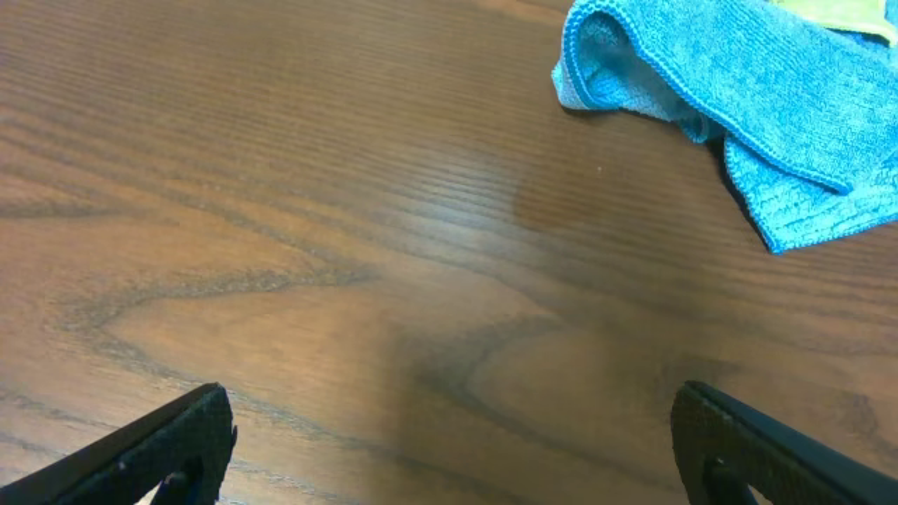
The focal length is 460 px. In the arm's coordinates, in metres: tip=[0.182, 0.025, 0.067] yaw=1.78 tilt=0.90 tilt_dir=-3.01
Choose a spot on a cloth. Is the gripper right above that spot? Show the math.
Cloth: at (721, 65)
Going straight down, the gripper lands at: (423, 445)
Error right in the image ≈ 0.129 m
Error up in the image ≈ 0.158 m
Image right, in the arm's axes = (cos(yaw), sin(yaw)) = (cos(1.78), sin(1.78)) = (-0.208, 0.978)
Image up, in the arm's axes = (-sin(yaw), cos(yaw)) = (-0.978, -0.208)
Move = error right * image right + error up * image up = 0.129 * (-0.208, 0.978) + 0.158 * (-0.978, -0.208) = (-0.181, 0.093) m
New position = tip + move = (0.182, 0.025) + (-0.181, 0.093) = (0.001, 0.118) m
Distance to move = sqrt((-0.181)^2 + 0.093^2) = 0.203 m
Lined up (within 0.02 m)? 0.203 >= 0.02, so no
